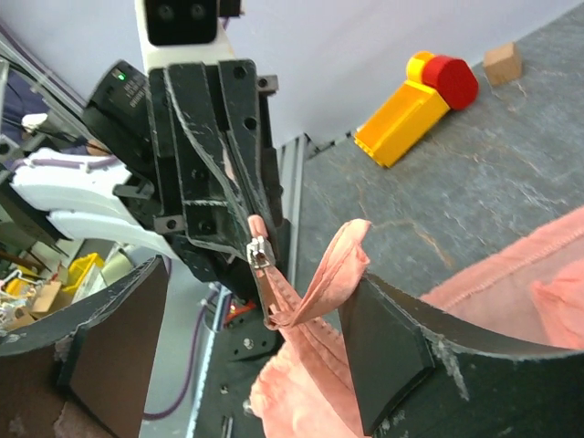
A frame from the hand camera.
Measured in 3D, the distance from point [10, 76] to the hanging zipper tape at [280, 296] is 69.5 cm.
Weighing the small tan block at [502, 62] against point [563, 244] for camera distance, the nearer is point [563, 244].
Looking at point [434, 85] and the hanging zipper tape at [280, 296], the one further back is point [434, 85].
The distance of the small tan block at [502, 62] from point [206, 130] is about 38.9 cm.
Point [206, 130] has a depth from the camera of 19.9 cm.
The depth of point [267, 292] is 15.7 cm.
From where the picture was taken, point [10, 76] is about 60.2 cm away.
